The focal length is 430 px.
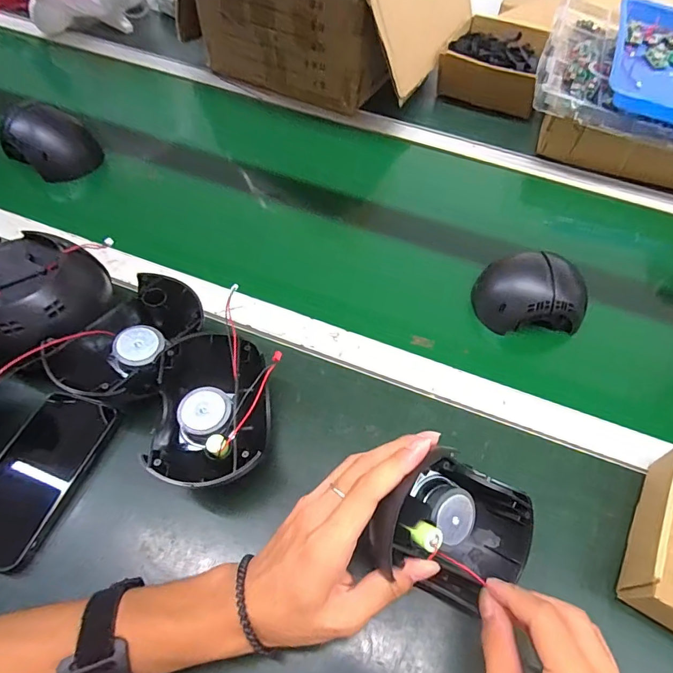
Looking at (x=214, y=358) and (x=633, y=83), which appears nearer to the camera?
(x=214, y=358)

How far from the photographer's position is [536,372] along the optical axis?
0.989 meters

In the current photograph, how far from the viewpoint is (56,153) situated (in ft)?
2.165

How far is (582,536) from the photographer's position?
1.135 ft

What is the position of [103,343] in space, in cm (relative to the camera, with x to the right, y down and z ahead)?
(-21.8, 1.0, 43.1)

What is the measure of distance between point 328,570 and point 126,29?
3.572 feet

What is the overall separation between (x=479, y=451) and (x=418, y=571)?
6.99 inches

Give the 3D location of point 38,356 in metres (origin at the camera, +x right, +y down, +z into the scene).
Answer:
(-0.241, 0.019, 0.376)

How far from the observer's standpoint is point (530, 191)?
76.0 cm

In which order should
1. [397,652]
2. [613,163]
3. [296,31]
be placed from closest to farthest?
[397,652], [613,163], [296,31]

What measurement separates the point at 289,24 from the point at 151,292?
21.14 inches

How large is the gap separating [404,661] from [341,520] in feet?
0.496

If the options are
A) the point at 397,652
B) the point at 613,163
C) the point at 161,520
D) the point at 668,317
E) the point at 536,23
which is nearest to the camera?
the point at 397,652

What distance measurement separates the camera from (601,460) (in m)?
0.389

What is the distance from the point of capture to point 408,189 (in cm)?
87.3

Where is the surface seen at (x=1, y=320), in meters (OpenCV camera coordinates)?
(-0.281, -0.011, 0.396)

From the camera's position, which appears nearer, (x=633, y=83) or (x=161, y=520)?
(x=161, y=520)

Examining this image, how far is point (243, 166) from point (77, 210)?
16.22 inches

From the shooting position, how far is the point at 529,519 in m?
0.296

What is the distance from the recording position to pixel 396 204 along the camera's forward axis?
91.6 cm

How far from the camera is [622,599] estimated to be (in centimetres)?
31.1

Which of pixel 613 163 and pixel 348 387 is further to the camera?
pixel 613 163

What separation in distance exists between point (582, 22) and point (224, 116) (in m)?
0.705
